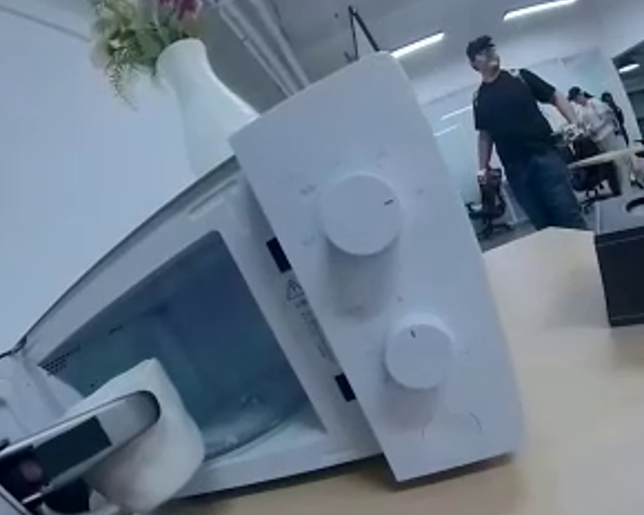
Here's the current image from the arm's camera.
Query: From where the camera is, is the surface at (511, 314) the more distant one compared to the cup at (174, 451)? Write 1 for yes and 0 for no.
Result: 1
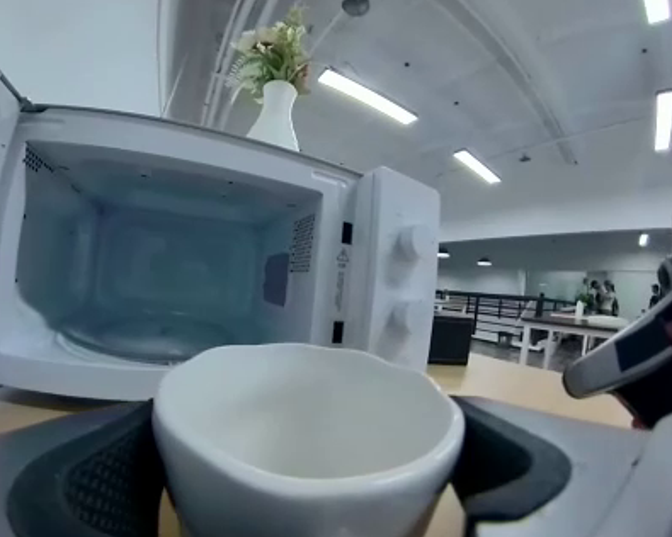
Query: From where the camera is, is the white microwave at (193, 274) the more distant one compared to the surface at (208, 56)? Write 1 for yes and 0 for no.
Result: 0
